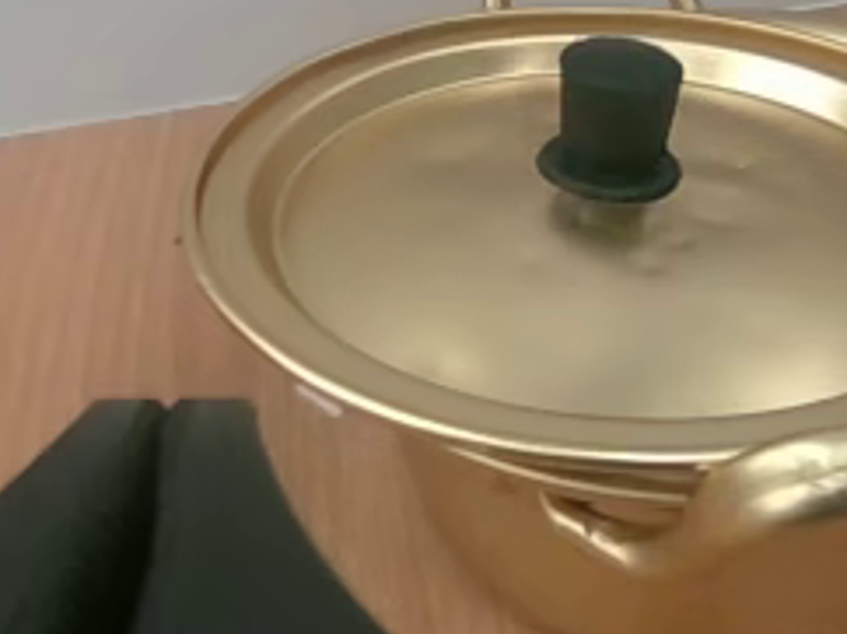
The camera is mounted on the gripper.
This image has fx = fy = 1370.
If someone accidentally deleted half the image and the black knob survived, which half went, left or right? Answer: Left.
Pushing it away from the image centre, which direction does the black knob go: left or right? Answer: Right.
